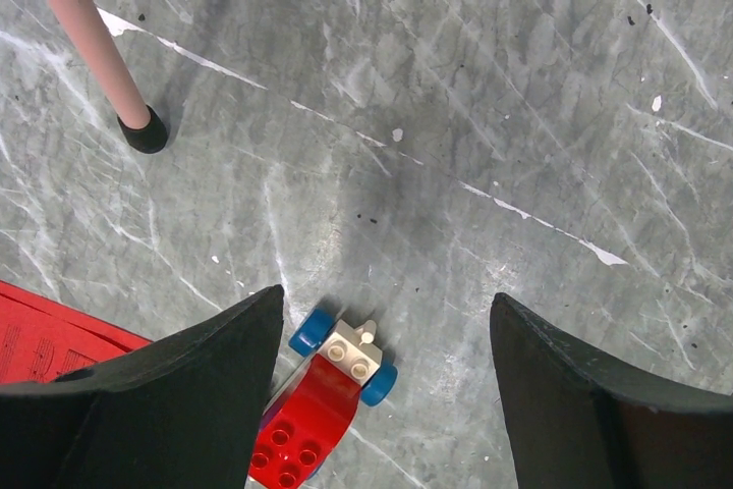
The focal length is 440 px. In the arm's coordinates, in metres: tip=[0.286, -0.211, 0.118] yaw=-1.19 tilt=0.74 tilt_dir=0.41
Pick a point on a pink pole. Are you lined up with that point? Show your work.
Pink pole: at (101, 63)
Spot straight below the gripper: (398, 249)
Gap right in the image ≈ -0.114 m
Gap up in the image ≈ 0.083 m
Image right, in the arm's axes = (cos(yaw), sin(yaw)) = (cos(-1.19), sin(-1.19)) = (0.372, -0.928)
Image up, in the arm's axes = (-sin(yaw), cos(yaw)) = (0.928, 0.372)
Move = gap right * image right + gap up * image up = -0.114 * (0.372, -0.928) + 0.083 * (0.928, 0.372) = (0.035, 0.137) m
Target = tip + move = (0.286, -0.211) + (0.035, 0.137) = (0.321, -0.074) m
Distance to move = sqrt(0.035^2 + 0.137^2) = 0.141 m
Lined up (within 0.02 m)? 0.141 >= 0.02, so no
